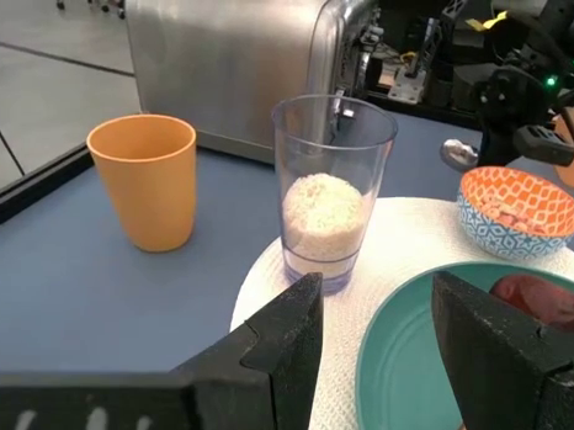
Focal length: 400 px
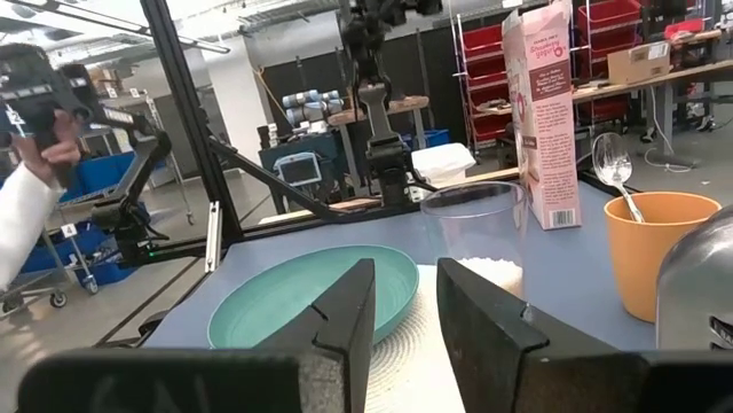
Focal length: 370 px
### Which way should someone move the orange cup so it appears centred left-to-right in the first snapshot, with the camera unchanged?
right

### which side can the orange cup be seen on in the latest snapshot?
right

